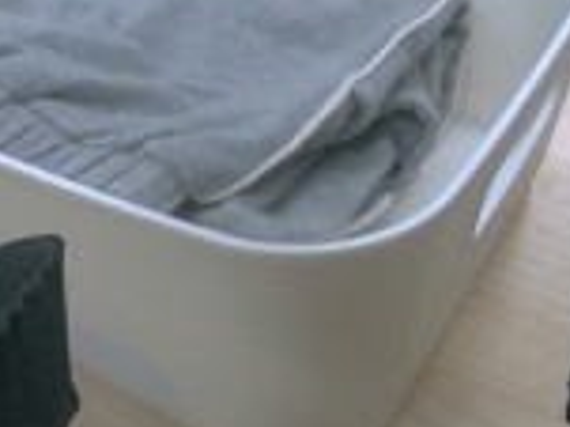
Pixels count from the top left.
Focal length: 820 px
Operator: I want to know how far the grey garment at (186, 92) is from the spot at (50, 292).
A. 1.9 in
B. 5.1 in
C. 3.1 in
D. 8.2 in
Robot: D
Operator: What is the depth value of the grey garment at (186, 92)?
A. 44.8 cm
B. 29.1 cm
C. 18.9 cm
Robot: B
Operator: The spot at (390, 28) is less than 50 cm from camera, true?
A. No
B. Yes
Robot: B
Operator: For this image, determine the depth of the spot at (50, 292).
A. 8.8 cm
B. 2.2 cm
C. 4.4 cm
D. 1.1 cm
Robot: A
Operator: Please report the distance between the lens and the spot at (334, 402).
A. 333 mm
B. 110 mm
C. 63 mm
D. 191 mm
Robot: D
